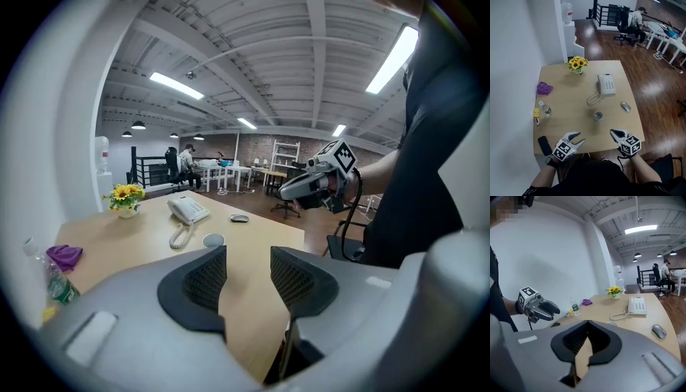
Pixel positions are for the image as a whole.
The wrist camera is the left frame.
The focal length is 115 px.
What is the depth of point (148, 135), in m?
4.226
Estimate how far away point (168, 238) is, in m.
0.415
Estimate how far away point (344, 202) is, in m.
0.221
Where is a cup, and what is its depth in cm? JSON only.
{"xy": [213, 240], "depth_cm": 36.8}
